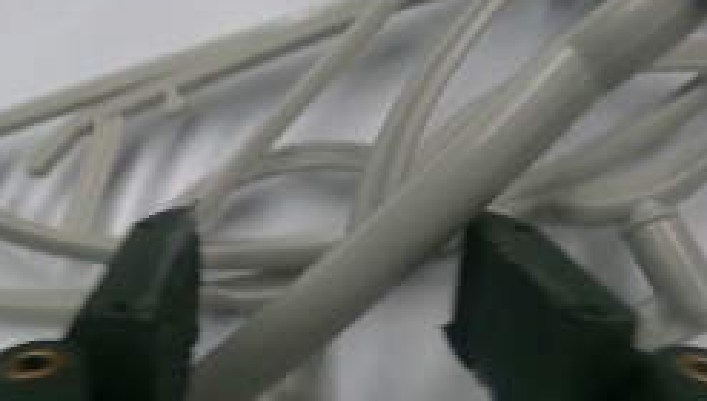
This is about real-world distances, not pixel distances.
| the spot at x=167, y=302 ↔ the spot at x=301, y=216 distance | 130 mm |
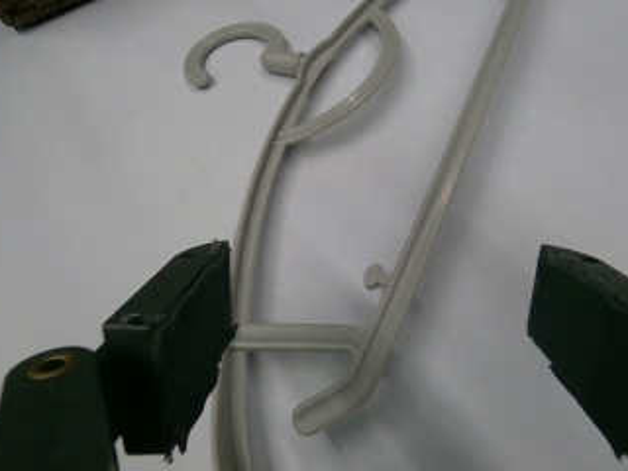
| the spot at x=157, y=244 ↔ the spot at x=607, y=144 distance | 220 mm |
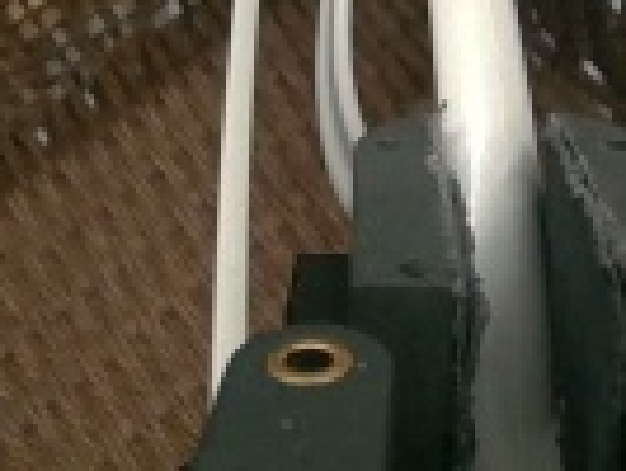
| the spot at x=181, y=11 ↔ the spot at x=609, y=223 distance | 318 mm |
